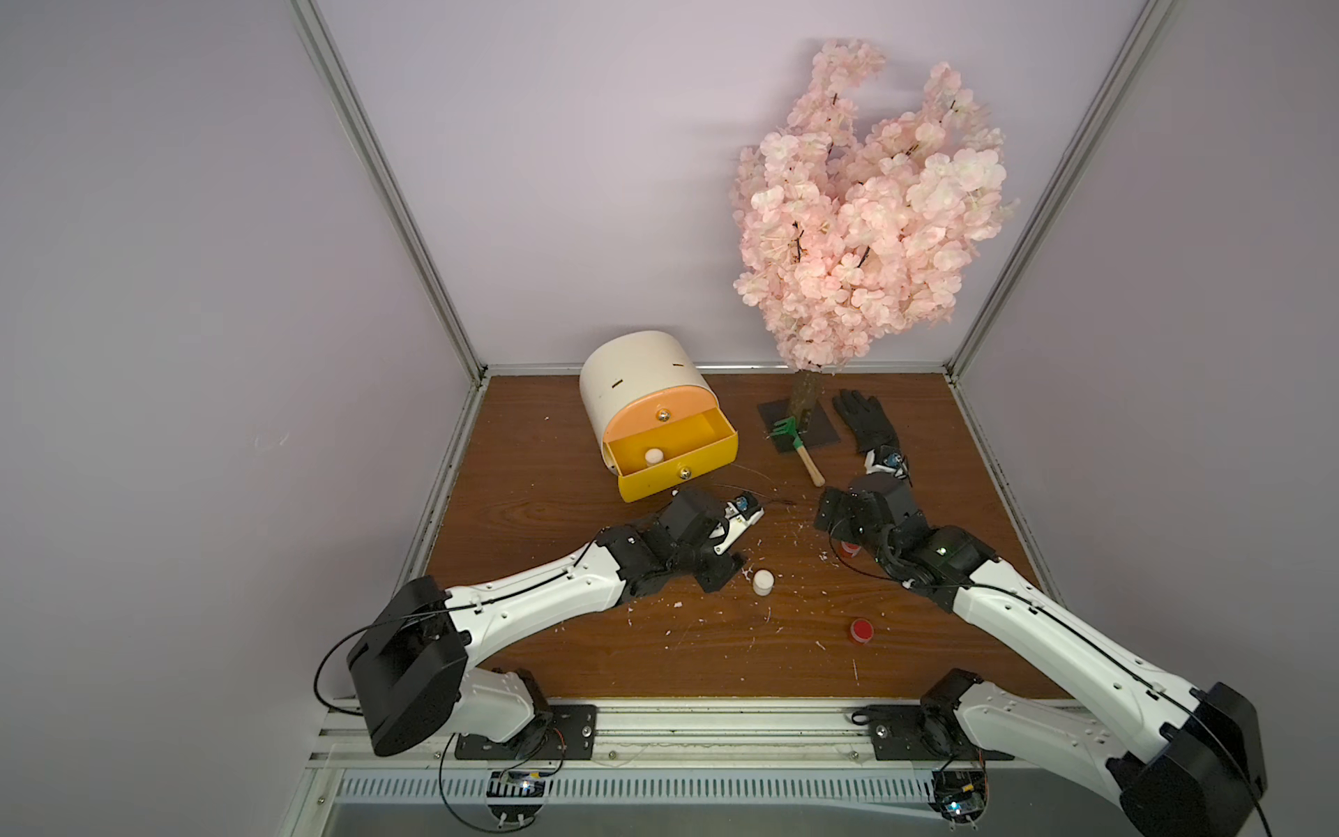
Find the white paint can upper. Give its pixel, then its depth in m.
(763, 581), 0.866 m
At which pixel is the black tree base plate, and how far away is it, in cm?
(817, 430), 110.5 cm
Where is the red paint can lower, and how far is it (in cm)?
(862, 629), 81.4 cm
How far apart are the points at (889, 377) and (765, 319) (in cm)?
57.5
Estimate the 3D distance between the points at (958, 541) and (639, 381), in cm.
53.5
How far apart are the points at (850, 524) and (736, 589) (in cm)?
27.1
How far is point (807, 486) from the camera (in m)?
1.018
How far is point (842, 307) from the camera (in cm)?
66.9
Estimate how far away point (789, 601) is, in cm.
87.6
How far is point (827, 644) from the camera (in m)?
0.830
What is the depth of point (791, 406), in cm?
106.7
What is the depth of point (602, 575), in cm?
54.2
